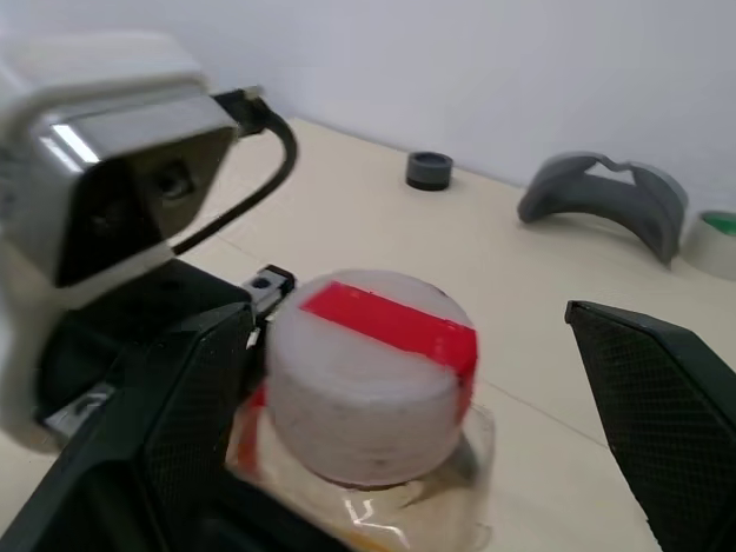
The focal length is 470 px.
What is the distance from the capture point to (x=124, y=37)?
0.09 meters

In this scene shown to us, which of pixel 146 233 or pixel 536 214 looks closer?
pixel 146 233

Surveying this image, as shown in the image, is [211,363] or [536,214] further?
[536,214]

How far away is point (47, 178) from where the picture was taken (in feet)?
0.26

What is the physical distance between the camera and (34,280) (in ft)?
0.33

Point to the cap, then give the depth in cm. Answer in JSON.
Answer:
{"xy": [371, 374], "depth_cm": 8.6}

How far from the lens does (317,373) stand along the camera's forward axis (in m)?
0.09

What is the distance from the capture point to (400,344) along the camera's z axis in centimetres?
9.1

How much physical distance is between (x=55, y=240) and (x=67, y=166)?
0.72 inches

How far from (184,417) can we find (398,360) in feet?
0.13

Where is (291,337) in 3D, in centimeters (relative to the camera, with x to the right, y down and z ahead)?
(-1.6, 1.3, 9.7)

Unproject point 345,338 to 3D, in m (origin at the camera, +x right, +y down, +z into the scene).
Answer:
(-0.004, 0.013, 0.093)

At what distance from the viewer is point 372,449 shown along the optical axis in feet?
0.29

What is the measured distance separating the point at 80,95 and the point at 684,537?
118mm

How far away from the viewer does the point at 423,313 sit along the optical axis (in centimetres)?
9.9

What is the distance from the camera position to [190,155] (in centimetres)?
9.9

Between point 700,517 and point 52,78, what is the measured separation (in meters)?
0.12

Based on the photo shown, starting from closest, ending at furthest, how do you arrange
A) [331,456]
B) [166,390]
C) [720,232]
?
[166,390], [331,456], [720,232]
